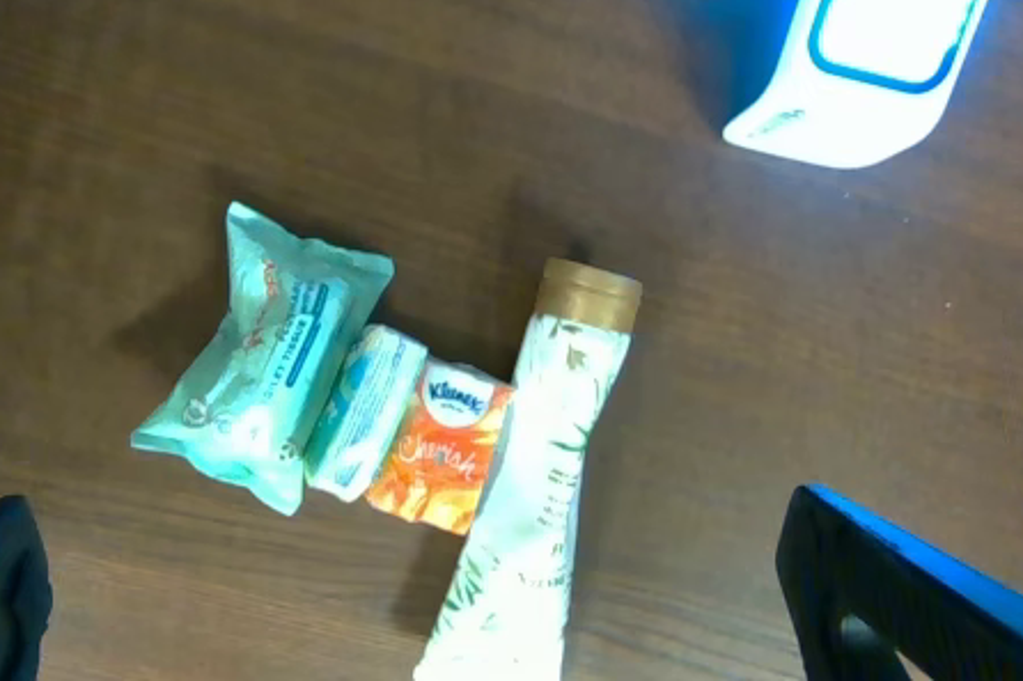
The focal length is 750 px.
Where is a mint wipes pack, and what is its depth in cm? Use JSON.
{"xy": [235, 420], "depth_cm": 32.0}
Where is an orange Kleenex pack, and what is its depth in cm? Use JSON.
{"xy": [439, 464], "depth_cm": 34.7}
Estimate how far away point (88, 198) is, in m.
0.360
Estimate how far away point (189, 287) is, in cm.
36.4
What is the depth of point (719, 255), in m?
0.404
